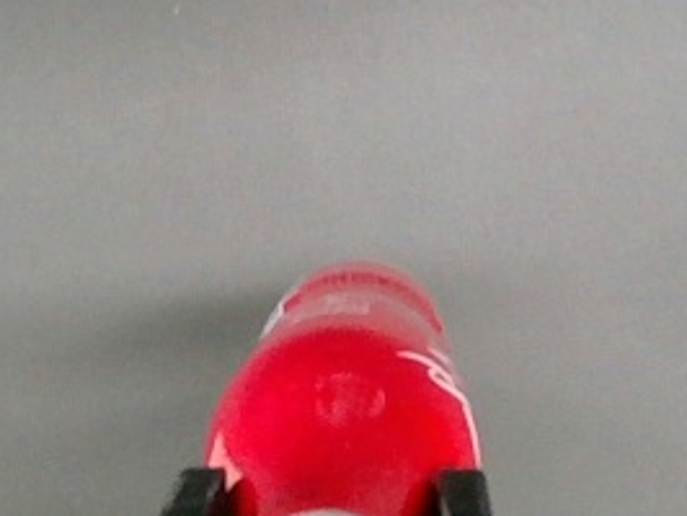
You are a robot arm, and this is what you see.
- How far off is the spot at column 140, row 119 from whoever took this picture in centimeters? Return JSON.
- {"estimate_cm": 46.9}
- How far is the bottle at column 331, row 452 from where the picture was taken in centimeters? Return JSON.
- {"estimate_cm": 16.0}
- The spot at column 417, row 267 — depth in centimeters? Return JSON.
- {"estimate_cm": 48.2}
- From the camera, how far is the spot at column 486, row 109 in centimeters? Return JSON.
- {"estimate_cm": 47.0}
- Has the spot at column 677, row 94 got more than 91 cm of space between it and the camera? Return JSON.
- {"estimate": false}
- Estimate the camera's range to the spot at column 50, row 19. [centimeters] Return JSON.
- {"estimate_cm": 46.1}
